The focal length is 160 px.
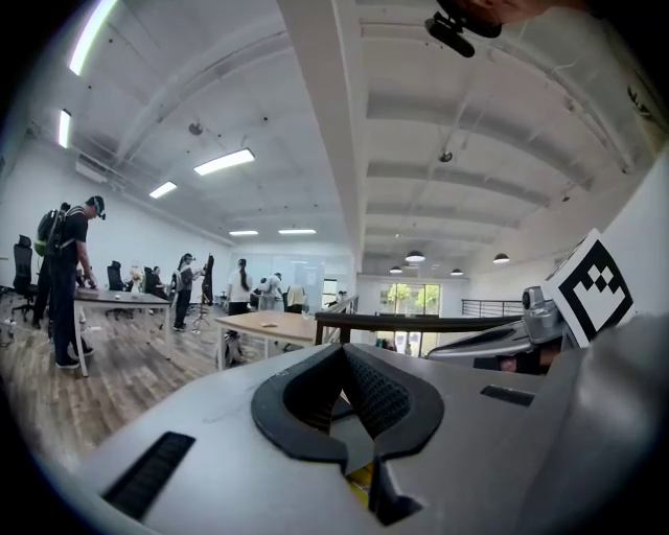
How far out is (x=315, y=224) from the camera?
555.8 cm

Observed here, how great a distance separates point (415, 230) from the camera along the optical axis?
523.1 centimetres

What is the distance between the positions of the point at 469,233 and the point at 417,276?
2.623m

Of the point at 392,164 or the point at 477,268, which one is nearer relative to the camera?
the point at 392,164

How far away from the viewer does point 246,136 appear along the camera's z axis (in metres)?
2.079

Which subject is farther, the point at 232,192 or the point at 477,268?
the point at 477,268

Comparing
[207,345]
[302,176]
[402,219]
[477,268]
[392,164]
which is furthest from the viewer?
[477,268]

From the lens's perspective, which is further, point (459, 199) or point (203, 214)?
point (203, 214)

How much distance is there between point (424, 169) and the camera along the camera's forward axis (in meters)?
2.788

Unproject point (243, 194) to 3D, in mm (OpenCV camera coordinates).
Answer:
(-2735, -2079, 3907)

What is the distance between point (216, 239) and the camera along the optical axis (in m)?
4.898

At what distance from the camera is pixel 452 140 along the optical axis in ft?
6.150

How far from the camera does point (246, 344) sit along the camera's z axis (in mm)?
2451

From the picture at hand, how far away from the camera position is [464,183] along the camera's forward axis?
2.664 meters

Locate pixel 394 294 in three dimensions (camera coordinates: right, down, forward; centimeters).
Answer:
(221.9, 107.2, 598.9)

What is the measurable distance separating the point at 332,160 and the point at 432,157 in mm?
2579

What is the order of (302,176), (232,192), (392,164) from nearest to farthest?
(392,164)
(302,176)
(232,192)

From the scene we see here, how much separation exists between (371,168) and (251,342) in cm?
426.1

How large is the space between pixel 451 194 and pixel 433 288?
3.881 metres

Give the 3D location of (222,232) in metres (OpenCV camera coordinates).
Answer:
(-4.220, -1.260, 4.923)

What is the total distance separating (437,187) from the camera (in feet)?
10.385

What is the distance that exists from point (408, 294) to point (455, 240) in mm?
2695

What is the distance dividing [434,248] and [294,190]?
552.2 centimetres
